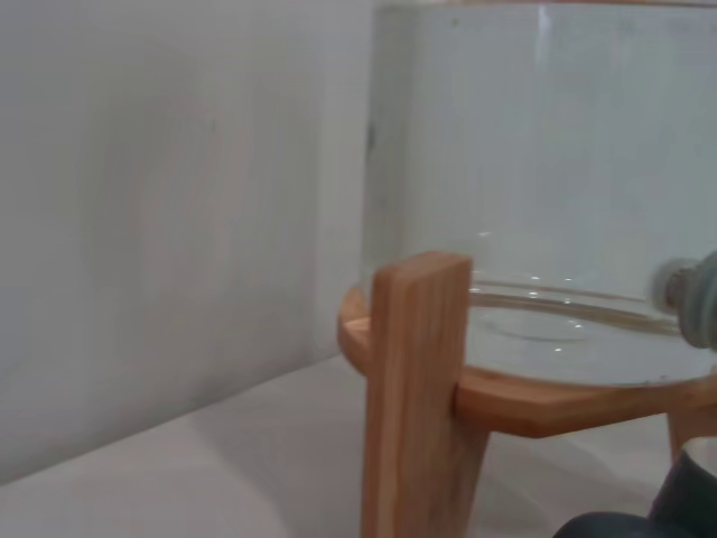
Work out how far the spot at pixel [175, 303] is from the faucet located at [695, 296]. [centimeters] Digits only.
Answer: 27.5
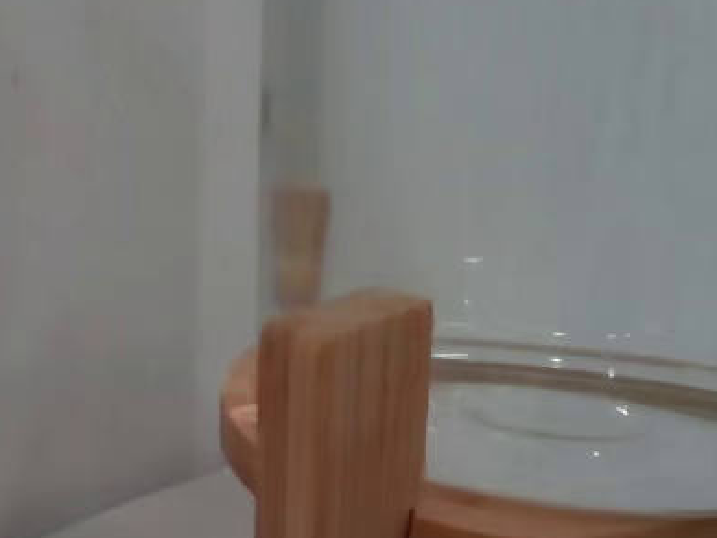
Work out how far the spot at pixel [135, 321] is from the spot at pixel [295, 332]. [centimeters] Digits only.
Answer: 26.6
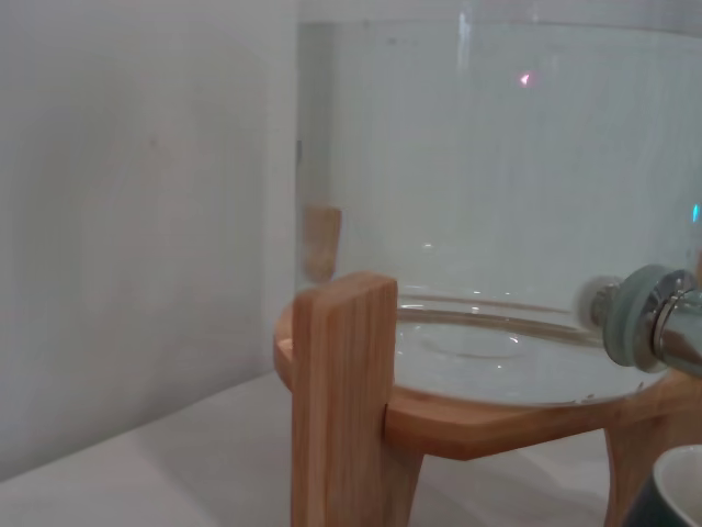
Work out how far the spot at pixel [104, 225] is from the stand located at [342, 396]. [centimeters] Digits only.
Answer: 22.2
